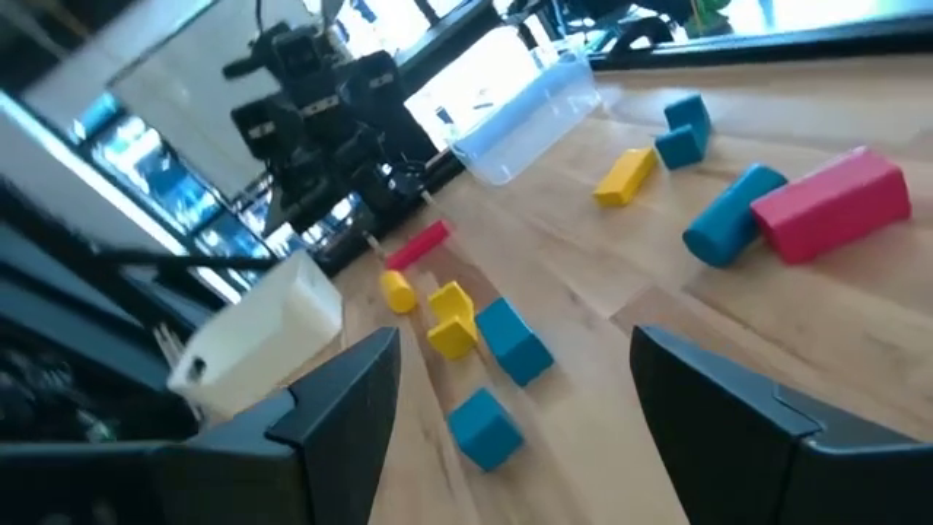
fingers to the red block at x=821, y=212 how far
220 millimetres
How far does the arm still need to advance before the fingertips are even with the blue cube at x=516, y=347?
173 millimetres
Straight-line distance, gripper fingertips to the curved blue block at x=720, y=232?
218 millimetres
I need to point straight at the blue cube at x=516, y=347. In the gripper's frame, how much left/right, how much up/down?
right by 16 millimetres, down by 103 millimetres
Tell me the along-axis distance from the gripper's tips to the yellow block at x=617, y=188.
302 millimetres
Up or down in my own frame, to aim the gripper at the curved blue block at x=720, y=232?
down
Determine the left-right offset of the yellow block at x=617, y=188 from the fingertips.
right by 109 millimetres
